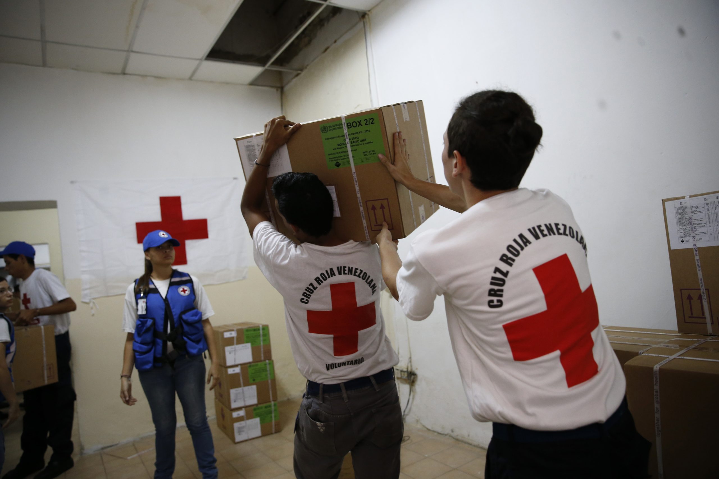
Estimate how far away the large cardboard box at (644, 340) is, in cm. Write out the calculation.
Opposite edges: (621, 365), (680, 333)
Real size: about 19.1 cm
Size in the image = sqrt((680 - 621)^2 + (365 - 333)^2) = 67 px
Focal length: about 440 px
Depth = focal length * real size / size in the image = 440 * 19.1 / 67 = 125.4 cm
